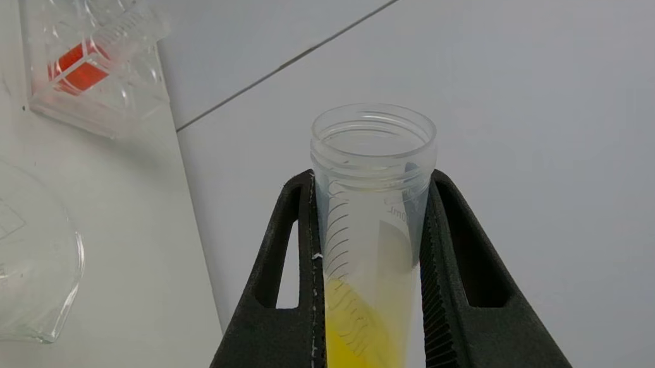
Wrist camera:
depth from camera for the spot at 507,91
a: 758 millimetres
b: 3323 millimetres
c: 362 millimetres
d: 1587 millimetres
c: 362 millimetres
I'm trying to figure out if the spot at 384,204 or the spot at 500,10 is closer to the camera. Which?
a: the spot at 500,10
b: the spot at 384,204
b: the spot at 384,204
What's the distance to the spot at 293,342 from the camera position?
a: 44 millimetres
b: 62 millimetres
b: 62 millimetres
